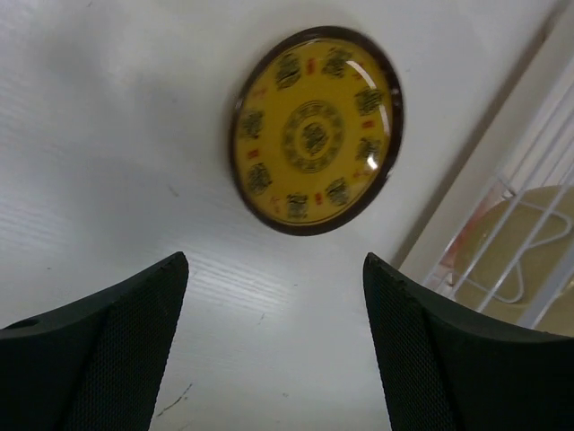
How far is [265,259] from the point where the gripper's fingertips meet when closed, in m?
0.147

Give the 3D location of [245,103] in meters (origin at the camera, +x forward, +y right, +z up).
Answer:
(0.220, -0.026, 0.072)

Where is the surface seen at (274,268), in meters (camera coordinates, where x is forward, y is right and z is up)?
(0.304, -0.010, -0.043)

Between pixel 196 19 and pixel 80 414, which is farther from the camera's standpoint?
pixel 196 19

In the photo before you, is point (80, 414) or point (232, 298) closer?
point (80, 414)

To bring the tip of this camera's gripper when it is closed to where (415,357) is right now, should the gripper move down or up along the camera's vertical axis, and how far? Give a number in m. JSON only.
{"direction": "down", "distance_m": 0.017}

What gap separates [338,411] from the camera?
1.467 feet

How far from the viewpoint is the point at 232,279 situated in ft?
0.943

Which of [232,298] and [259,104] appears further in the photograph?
[232,298]

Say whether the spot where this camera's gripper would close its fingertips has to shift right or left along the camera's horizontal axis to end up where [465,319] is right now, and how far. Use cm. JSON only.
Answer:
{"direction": "right", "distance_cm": 4.7}

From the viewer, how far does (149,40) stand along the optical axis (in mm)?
196

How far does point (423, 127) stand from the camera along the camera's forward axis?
32.1cm

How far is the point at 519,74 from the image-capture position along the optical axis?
35.7 cm

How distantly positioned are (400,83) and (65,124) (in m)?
0.228

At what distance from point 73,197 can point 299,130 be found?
0.504 ft

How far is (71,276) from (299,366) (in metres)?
0.243

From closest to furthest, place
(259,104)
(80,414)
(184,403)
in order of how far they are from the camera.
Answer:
(80,414) → (259,104) → (184,403)

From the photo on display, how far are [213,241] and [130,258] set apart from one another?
58 millimetres

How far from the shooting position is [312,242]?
0.312m

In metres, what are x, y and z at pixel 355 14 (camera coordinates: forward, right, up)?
(0.246, 0.048, 0.144)

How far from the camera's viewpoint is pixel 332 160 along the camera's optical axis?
0.282m

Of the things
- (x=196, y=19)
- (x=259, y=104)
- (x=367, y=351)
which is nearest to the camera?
(x=196, y=19)

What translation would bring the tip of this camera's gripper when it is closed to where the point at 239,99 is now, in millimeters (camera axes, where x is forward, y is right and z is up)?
(65, -23, 90)

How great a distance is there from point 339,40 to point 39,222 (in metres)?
0.220

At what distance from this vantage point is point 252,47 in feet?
0.731

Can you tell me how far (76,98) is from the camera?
191mm

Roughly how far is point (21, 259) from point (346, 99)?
0.242m
